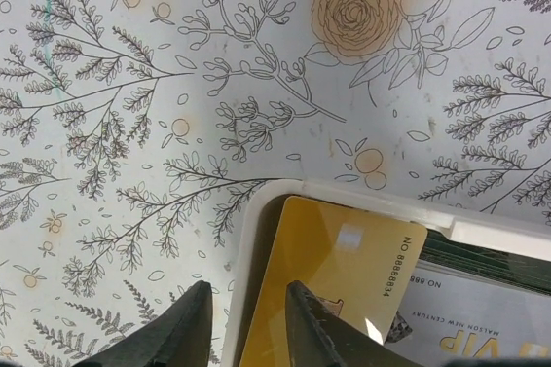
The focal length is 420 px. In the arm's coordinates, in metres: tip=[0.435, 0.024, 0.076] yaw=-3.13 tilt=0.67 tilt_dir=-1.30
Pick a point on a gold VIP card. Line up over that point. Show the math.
Gold VIP card: at (345, 248)
Going straight down, the gripper lands at: (253, 280)
Offset right in the picture ≈ 0.033 m
Offset up in the picture ≈ 0.014 m
Picture right, in the arm's axes = (cos(yaw), sin(yaw)) = (cos(-3.13), sin(-3.13)) = (-1.000, -0.012)
Picture up, in the arm's axes = (-sin(yaw), cos(yaw)) = (0.012, -1.000)
Move = offset right × picture right + offset up × picture up = 0.033 × (-1.000, -0.012) + 0.014 × (0.012, -1.000) = (-0.033, -0.014) m
Goal = tip + move = (0.435, 0.024) + (-0.033, -0.014) = (0.402, 0.010) m
Length of the move = √((-0.033)² + (-0.014)²) = 0.036 m
Lined up already (within 0.02 m)? 0.036 ≥ 0.02, so no
